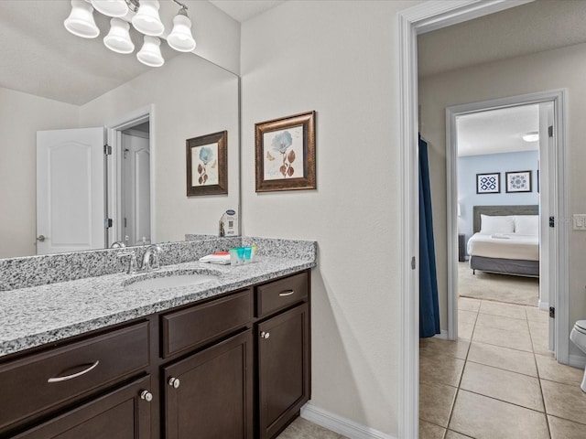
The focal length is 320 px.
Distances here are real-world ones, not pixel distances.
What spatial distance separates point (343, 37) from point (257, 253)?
136 cm

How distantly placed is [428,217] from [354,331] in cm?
151

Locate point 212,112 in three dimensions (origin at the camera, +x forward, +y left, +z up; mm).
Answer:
(2100, 523, 702)

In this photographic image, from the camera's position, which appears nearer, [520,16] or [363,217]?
[363,217]

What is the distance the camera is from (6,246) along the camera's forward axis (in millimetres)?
1241

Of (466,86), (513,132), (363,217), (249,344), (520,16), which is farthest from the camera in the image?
(513,132)

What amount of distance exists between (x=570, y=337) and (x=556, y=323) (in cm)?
26

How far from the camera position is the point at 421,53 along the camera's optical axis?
8.71 feet

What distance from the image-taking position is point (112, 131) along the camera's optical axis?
159 cm

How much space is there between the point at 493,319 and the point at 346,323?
8.56 feet

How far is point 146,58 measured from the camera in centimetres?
173

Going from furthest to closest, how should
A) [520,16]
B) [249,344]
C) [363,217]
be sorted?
[520,16]
[363,217]
[249,344]

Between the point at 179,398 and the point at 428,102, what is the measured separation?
3164mm

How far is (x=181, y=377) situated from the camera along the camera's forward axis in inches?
44.0

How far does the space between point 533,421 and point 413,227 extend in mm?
1348

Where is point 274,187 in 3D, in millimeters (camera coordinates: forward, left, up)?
(2023, 118, 199)

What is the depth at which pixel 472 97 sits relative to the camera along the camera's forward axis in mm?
2912

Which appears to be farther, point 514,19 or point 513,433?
point 514,19

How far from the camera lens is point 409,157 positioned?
156 cm

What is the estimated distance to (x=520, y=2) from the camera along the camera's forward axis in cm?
140

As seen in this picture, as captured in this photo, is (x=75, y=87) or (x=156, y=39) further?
(x=156, y=39)

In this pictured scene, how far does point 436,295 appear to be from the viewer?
114 inches

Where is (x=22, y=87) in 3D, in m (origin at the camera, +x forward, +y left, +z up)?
(1.29, 1.08, 0.53)
